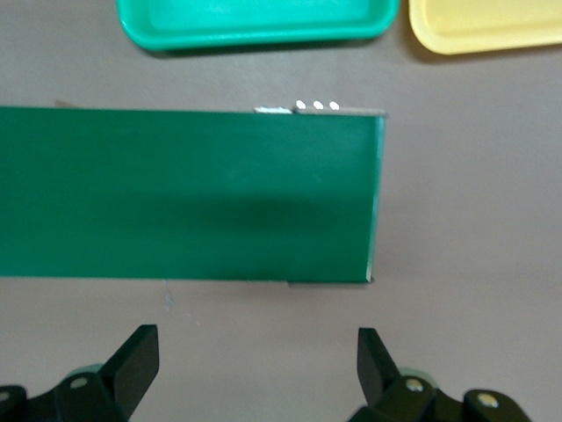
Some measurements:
the point at x=335, y=229-the point at x=451, y=323 closer to camera - the point at x=335, y=229
depth at the point at x=331, y=382 - 420 millimetres
distance camera to the point at x=82, y=133 - 277 millimetres
